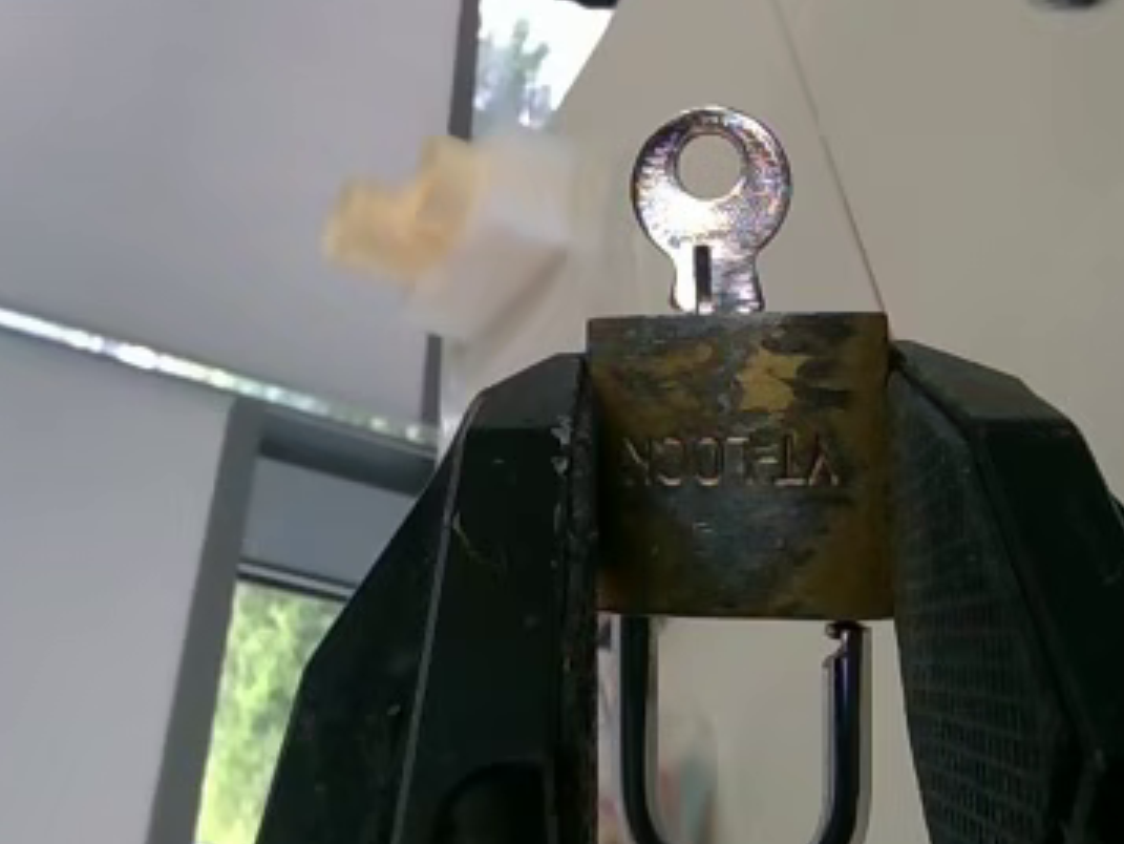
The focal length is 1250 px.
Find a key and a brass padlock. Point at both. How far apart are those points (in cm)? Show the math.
Key: at (713, 203), depth ≈ 11.0 cm
Brass padlock: at (732, 461), depth ≈ 9.4 cm
Gap in the image plane ≈ 2.1 cm
Depth gap = 11.0 − 9.4 = 1.6 cm
Straight-line distance = √(gap in the image plane² + depth gap²) = √(2.1² + 1.6²) = 2.6 cm
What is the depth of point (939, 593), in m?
0.079
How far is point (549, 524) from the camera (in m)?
0.072
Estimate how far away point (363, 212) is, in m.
0.637
